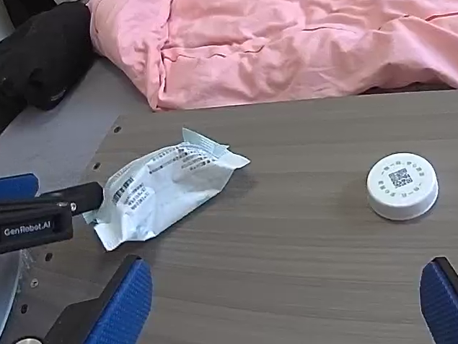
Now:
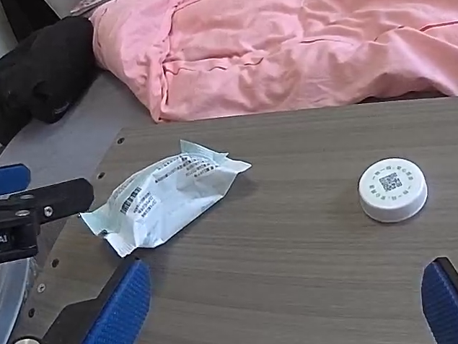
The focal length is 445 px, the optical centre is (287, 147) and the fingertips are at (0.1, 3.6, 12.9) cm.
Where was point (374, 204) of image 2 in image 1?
[383, 200]
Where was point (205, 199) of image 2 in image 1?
[201, 192]
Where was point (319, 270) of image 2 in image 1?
[320, 269]
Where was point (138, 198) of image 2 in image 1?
[130, 189]
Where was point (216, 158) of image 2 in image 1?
[216, 150]
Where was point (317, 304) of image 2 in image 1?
[318, 305]
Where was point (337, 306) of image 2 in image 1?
[338, 307]
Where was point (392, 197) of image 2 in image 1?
[402, 194]
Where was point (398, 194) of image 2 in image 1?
[409, 190]
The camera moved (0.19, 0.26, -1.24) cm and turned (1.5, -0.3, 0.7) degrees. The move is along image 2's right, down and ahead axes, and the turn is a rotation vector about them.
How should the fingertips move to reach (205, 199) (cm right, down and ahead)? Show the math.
Match in image 1: (201, 192)
Lens distortion: small
With the camera's turn undone = (201, 192) rotated by (-1.5, 0.3, -0.7) degrees = (204, 205)
Parallax in y = 205 - 199 = 6 px, too small to triangulate
Estimated depth ≈ 29.4 cm
Right of the camera = (x - centre x) · depth / focal length = (205 - 287) · 29.4 / 445 = -5.4 cm
Down from the camera = (y - centre y) · depth / focal length = (199 - 147) · 29.4 / 445 = 3.4 cm
Offset = (right, down, depth) - fingertips = (-5.4, 3.4, 29.4) - (0.1, 3.6, 12.9) = (-5.5, -0.2, 16.5) cm
Between the fingers? no
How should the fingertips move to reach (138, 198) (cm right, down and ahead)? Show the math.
Match in image 1: (130, 189)
Lens distortion: small
With the camera's turn undone = (130, 189) rotated by (-1.5, 0.3, -0.7) degrees = (133, 203)
Parallax in x = 133 - 138 = -5 px, too small to triangulate
Estimated depth ≈ 27.1 cm
Right of the camera ≈ -9.5 cm
Down from the camera ≈ 3.3 cm
Offset = (right, down, depth) - fingertips = (-9.5, 3.3, 27.1) - (0.1, 3.6, 12.9) = (-9.6, -0.3, 14.2) cm
Between the fingers? no
